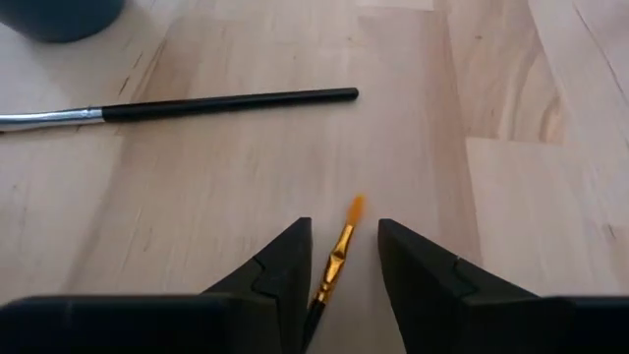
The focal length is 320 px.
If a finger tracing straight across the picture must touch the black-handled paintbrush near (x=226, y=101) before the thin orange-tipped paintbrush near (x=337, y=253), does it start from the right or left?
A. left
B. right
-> A
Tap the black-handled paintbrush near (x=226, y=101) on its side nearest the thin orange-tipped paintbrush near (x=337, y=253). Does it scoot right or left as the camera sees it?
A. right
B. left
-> B
